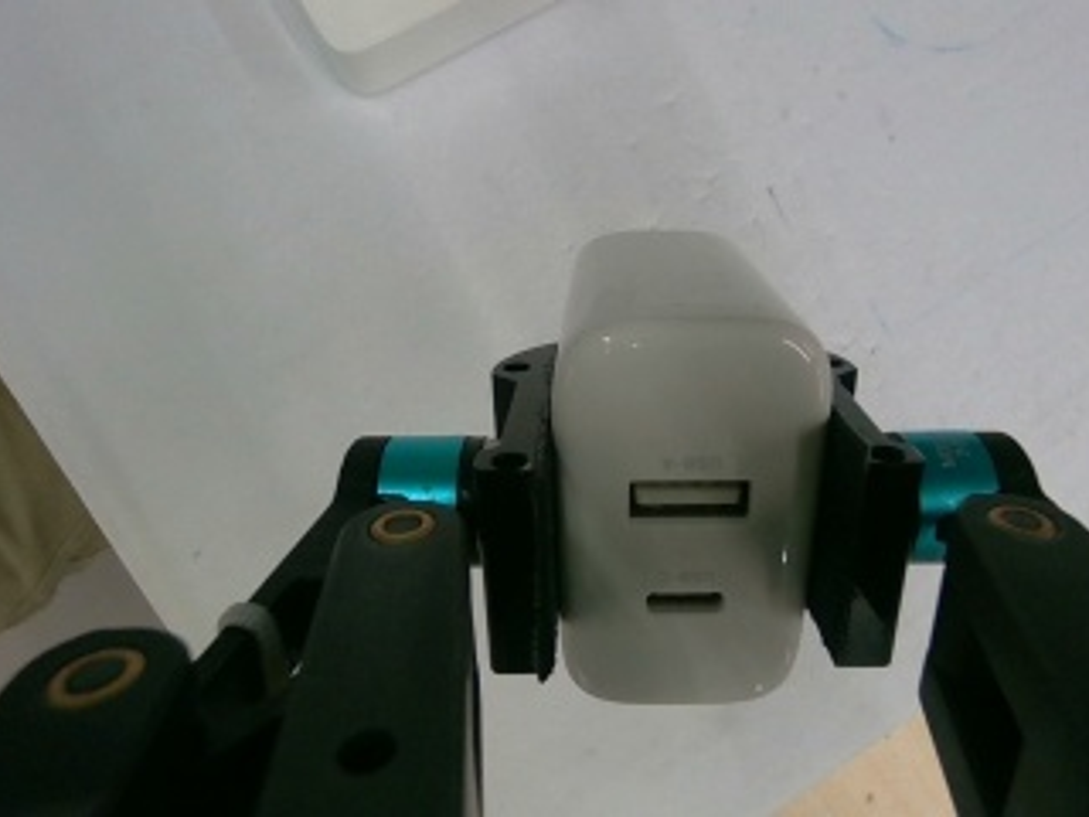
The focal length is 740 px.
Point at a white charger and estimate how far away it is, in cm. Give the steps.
Pixel: (692, 369)
Opposite edges: (558, 454), (814, 486)
Apparent span = √((814 − 558)² + (486 − 454)²) = 258 px
Actual span ≈ 3.1 cm
Depth = focal length × actual span / apparent span = 740 × 3.1 / 258 = 8.9 cm
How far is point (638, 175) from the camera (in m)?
0.244
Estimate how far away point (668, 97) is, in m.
0.245
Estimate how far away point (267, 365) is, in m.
0.229
